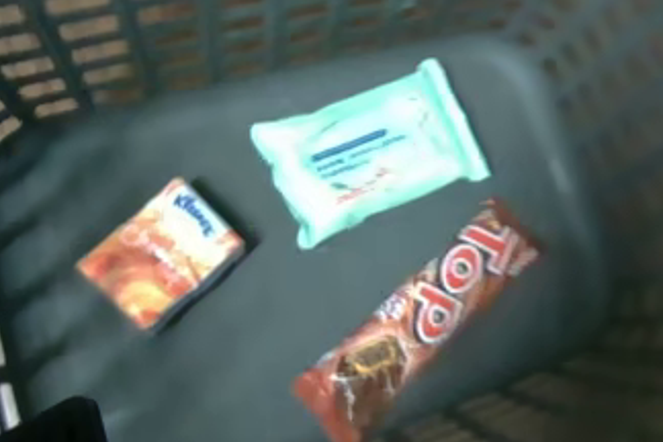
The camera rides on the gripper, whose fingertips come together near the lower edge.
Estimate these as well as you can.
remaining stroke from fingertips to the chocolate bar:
0.253 meters
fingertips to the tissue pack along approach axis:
0.241 meters
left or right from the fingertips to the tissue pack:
left
